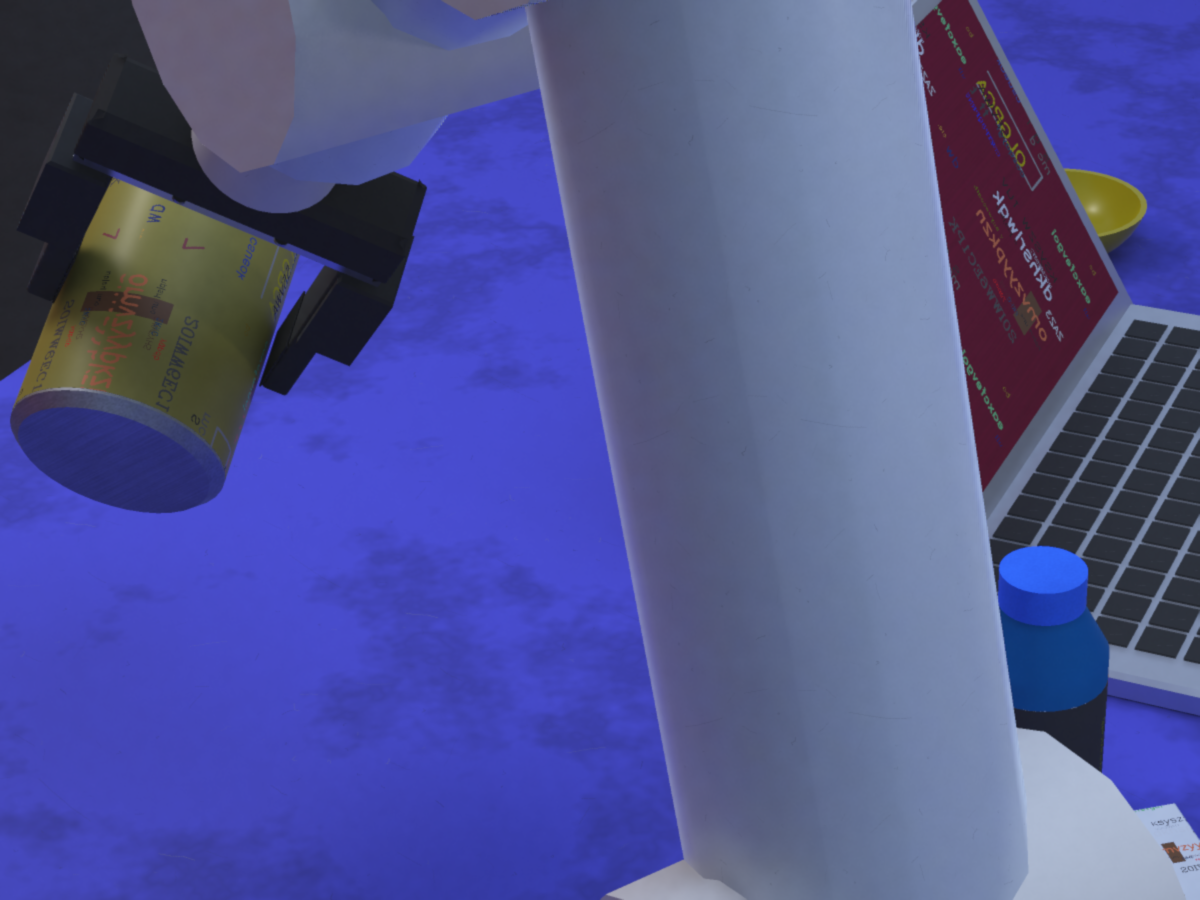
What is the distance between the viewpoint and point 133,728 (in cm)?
105.5

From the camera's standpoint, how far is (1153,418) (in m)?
1.21

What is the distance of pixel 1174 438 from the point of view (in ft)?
3.90

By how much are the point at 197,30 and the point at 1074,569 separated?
37.3cm

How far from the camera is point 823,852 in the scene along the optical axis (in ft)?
1.99

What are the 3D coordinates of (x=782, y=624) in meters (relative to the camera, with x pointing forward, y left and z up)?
(0.589, -0.039, -0.037)

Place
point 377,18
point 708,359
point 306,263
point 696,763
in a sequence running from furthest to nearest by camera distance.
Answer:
1. point 306,263
2. point 377,18
3. point 696,763
4. point 708,359

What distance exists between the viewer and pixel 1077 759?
660 millimetres

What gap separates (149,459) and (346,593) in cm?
23.2

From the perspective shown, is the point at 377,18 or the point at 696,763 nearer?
the point at 696,763

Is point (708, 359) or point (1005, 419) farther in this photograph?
point (1005, 419)

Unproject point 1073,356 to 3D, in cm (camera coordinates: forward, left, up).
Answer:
(124.0, -21.3, 4.2)

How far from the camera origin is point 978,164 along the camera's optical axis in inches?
48.05

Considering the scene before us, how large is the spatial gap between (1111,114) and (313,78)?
3.010 ft

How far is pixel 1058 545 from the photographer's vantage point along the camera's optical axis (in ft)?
3.67

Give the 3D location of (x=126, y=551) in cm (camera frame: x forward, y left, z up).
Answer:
(116.7, 20.1, -4.3)

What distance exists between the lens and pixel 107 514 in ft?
3.92

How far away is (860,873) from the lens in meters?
0.61

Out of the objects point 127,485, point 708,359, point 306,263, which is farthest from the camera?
point 306,263

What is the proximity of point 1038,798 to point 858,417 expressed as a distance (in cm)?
12.3

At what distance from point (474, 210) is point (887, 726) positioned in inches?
34.70

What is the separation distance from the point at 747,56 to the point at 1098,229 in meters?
0.87

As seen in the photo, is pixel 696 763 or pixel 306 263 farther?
pixel 306 263
